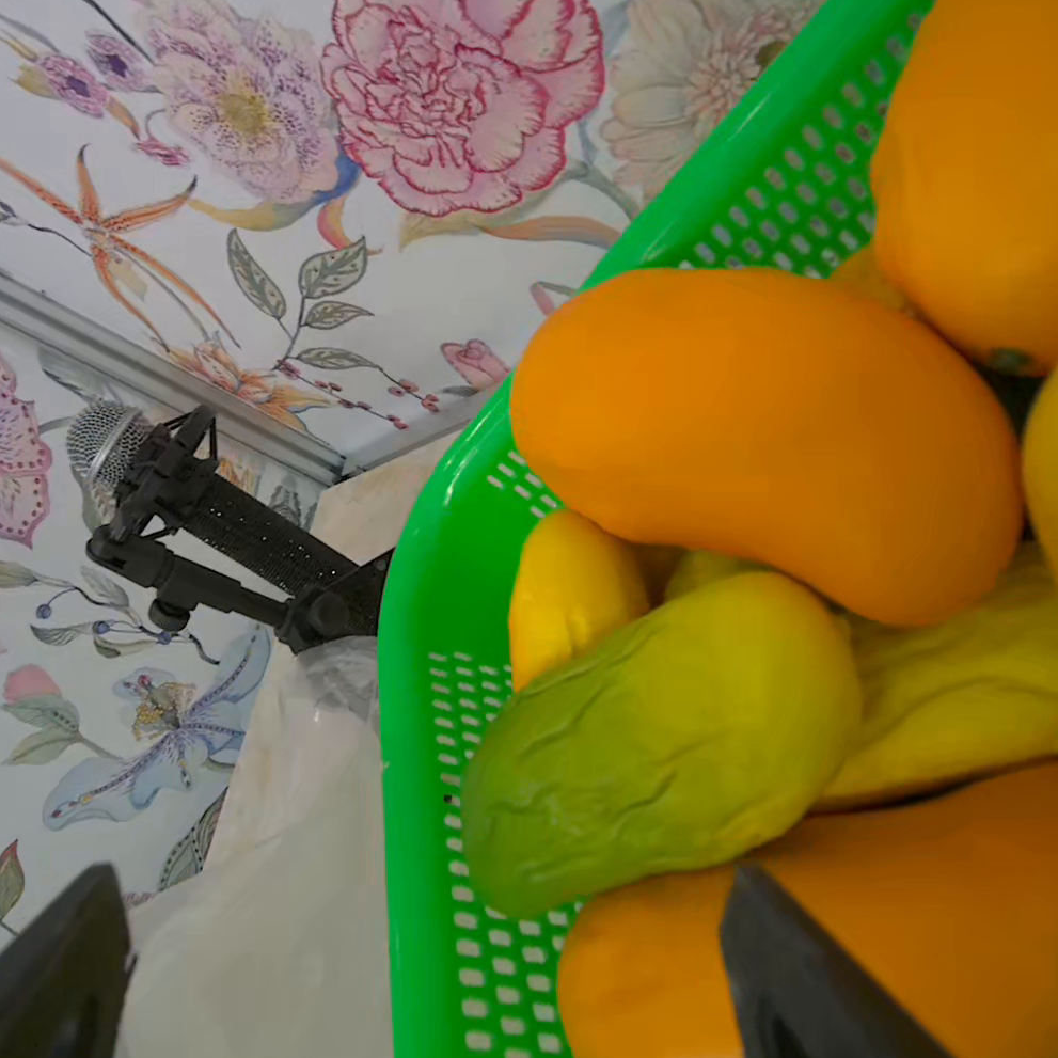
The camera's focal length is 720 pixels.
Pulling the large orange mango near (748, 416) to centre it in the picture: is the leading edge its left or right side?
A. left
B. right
A
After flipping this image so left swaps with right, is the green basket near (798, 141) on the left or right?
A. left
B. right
A
